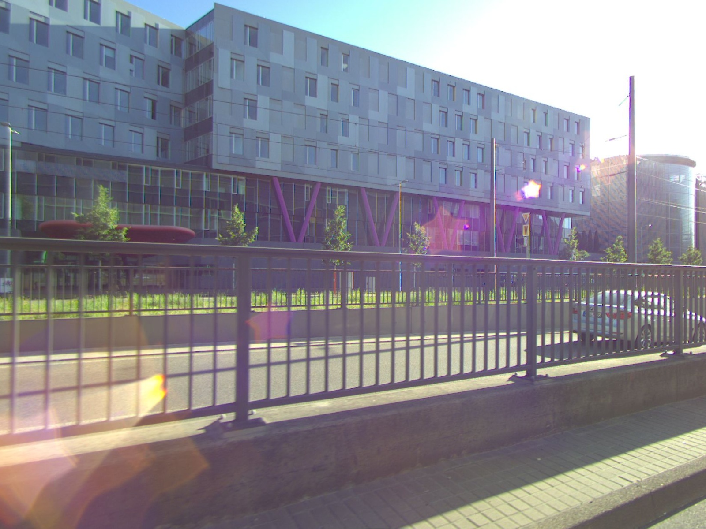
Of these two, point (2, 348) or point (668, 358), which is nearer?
point (668, 358)

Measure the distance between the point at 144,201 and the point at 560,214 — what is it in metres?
60.2

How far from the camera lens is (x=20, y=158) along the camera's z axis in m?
38.7

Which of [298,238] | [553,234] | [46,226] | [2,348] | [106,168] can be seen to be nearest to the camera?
[2,348]

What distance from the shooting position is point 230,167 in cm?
4558

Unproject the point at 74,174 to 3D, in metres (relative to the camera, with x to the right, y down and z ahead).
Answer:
(-24.74, -7.71, 40.45)

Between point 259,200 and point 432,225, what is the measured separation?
23.8 m

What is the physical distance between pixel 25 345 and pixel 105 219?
80.8 feet

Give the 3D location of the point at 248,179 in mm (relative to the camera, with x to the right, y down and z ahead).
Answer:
(-11110, -8740, 47381)

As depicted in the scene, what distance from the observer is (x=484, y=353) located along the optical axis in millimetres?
9370

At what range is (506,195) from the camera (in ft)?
208

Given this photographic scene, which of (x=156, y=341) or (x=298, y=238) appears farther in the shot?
(x=298, y=238)

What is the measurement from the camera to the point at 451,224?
59538 millimetres

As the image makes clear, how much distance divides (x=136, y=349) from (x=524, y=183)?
6670 centimetres

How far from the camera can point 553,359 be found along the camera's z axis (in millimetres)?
8904

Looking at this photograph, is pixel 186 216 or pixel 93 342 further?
pixel 186 216

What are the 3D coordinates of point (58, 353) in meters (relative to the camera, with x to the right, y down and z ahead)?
(-5.26, 1.53, 8.11)

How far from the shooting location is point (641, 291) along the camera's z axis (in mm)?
4469

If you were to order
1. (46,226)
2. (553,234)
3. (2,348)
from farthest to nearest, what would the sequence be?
(553,234), (46,226), (2,348)

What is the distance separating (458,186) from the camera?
5918cm

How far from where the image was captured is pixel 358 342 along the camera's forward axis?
33.7 feet

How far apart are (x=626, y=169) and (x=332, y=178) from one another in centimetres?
3576

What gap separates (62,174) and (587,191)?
73196mm
